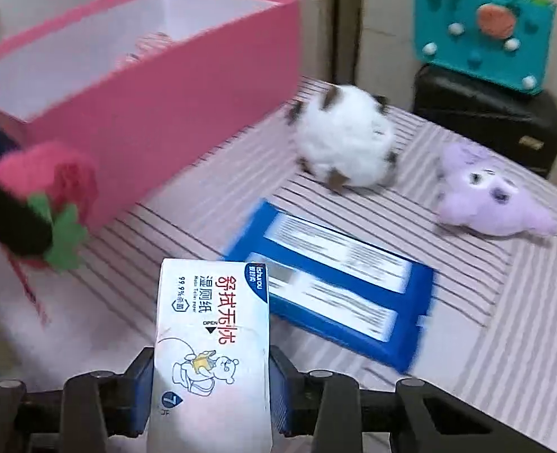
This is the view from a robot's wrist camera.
Q: Is the spot at pixel column 121, row 212 less than 19 inches from the camera?
A: Yep.
Q: Please tell me whether the white wet-wipe pack @ column 210, row 345 or the box wall @ column 132, row 126 is farther from the camera.
A: Probably the box wall.
Q: Checking: how far is the spot at pixel column 530, row 323 from my camera right now?
A: It's about 9.7 inches away.
Q: Tell which is farther away: the spot at pixel column 272, row 122 or the spot at pixel column 327, row 127.
A: That's the spot at pixel column 272, row 122.
Q: The spot at pixel column 530, row 30 or the spot at pixel column 245, row 292: which one is farther away from the camera?
A: The spot at pixel column 530, row 30 is the farther one.
Q: What distance is the spot at pixel column 458, row 68 from the camera at?
A: Its depth is about 31.9 inches.
Q: In the actual world, the white wet-wipe pack @ column 210, row 345 is how far from the box wall @ column 132, row 126?
A: Around 7.6 inches, point to point.
Q: Distance of the spot at pixel column 327, row 127 relative to the spot at pixel column 530, row 323?
A: roughly 7.8 inches
